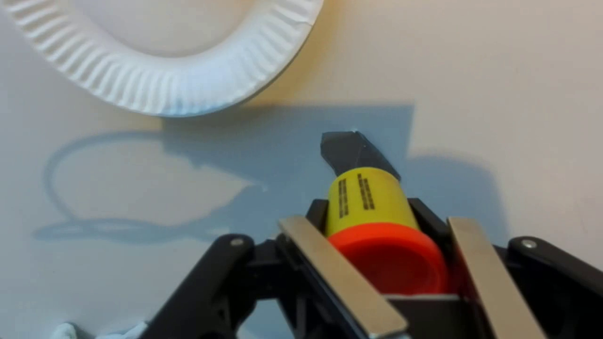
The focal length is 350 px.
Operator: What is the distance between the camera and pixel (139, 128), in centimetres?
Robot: Depth: 27.8 cm.
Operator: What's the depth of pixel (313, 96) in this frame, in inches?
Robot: That's 10.0 in.
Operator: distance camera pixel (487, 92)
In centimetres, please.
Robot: Looks like 24.2 cm.
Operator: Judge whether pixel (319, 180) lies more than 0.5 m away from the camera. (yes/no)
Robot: No.
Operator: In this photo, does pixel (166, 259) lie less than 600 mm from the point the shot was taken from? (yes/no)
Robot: Yes.
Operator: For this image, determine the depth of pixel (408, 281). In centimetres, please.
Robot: That's 11.9 cm.
